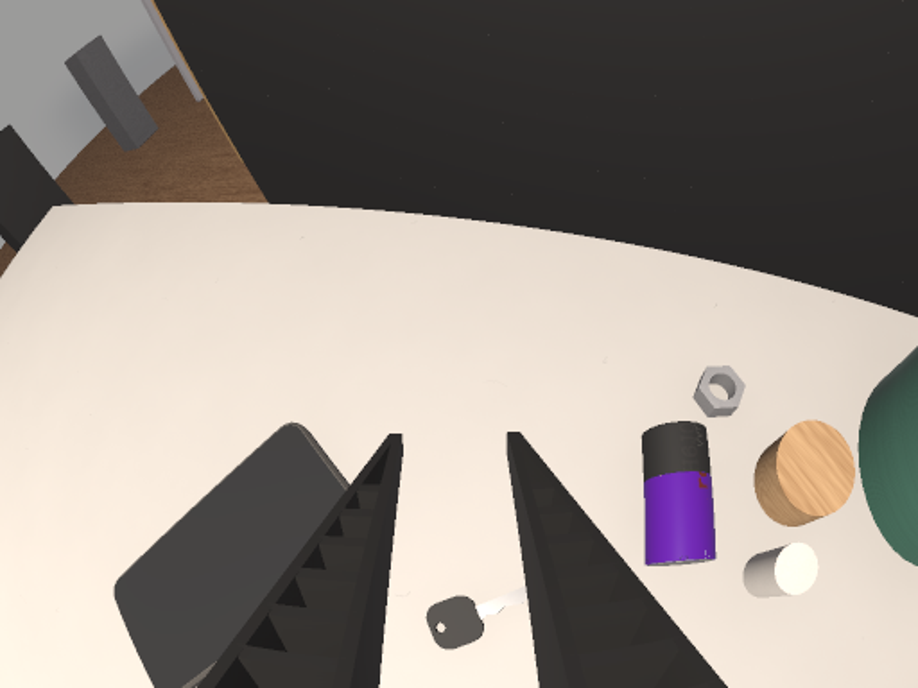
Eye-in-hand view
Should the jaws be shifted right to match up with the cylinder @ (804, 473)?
Yes
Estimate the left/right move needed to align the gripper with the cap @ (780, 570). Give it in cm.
Right by 10.7 cm
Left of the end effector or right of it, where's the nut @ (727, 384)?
Right
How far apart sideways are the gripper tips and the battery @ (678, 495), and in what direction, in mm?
Right by 75 mm
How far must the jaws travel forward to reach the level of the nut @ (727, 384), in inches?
2.0 in
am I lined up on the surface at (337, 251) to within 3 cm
No
